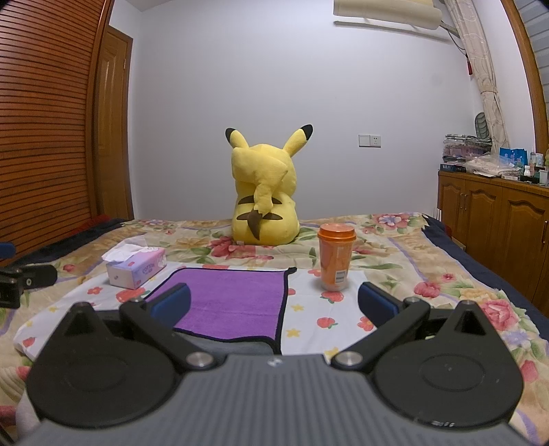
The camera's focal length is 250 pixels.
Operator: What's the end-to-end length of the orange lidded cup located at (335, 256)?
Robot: about 146 millimeters
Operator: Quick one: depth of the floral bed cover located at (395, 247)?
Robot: about 805 millimeters
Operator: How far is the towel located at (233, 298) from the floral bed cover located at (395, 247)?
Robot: about 589 millimeters
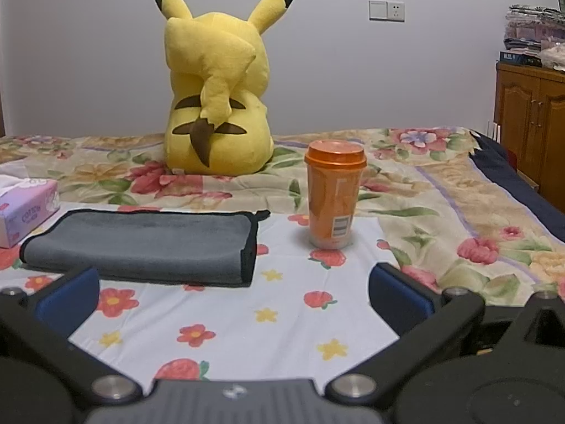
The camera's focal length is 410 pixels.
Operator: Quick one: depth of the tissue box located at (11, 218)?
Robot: about 518 millimeters
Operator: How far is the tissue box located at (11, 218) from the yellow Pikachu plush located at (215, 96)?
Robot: about 454 millimeters
